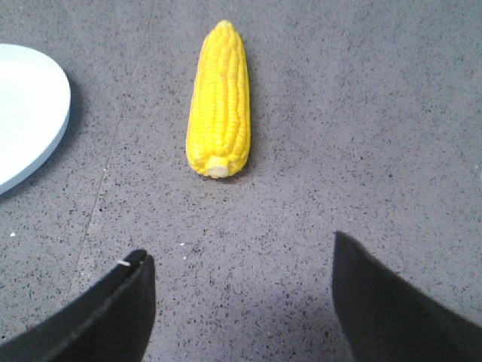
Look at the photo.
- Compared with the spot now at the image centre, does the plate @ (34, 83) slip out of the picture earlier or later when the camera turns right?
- Earlier.
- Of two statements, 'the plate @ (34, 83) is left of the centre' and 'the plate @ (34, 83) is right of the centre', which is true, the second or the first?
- The first.
